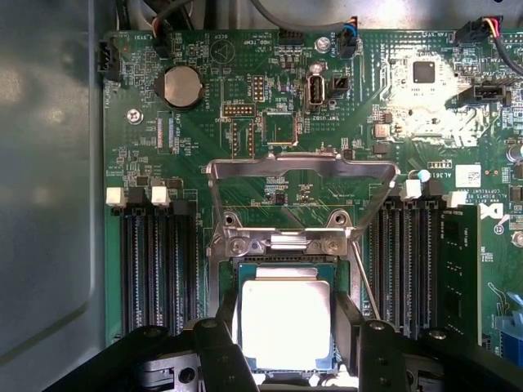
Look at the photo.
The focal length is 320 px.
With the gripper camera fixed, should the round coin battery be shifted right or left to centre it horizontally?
right

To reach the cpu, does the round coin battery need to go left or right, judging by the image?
right

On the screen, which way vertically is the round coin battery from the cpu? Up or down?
up

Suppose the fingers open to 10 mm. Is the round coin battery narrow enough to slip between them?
no

